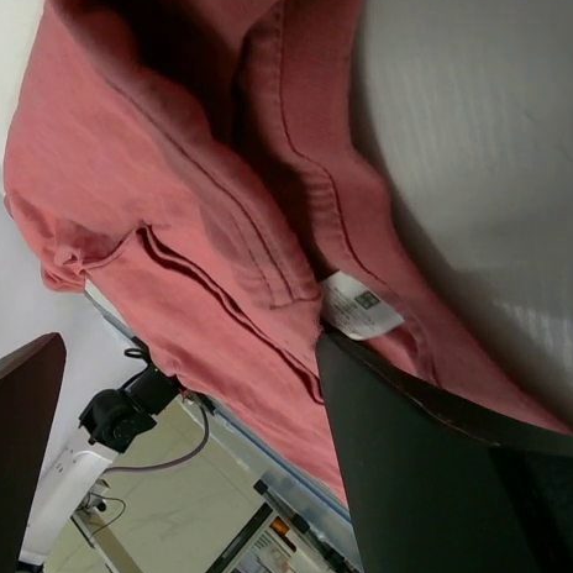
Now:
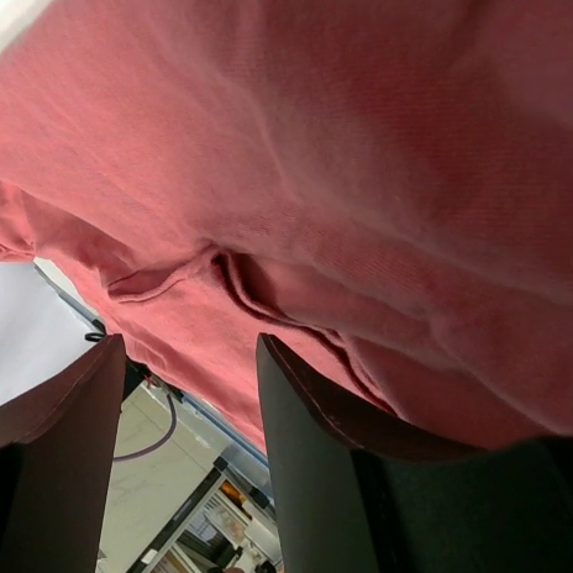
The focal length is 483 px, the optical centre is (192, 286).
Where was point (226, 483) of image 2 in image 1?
[276, 519]
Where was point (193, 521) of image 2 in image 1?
[243, 561]
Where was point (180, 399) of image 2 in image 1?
[212, 411]
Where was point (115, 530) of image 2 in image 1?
[163, 564]
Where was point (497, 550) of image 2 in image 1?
on the gripper
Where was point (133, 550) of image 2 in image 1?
out of view
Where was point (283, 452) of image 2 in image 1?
on the gripper
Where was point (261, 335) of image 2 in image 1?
moved
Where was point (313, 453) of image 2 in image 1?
on the gripper
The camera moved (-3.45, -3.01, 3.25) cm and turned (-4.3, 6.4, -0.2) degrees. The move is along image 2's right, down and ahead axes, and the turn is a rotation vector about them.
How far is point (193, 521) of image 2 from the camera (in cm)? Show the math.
In image 1: (243, 561)
Lens distortion: small
Without the rotation = (243, 561) rotated by (4.3, -6.4, 0.2) degrees = (187, 514)
Parallax in y = 514 − 521 = -7 px, too small to triangulate
Estimated depth ≈ 271.0 cm
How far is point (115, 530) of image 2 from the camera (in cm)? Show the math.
In image 1: (163, 564)
Lens distortion: small
Without the rotation = (163, 564) rotated by (4.3, -6.4, 0.2) degrees = (110, 521)
Parallax in y = 521 − 530 = -9 px, too small to triangulate
Estimated depth ≈ 274.4 cm
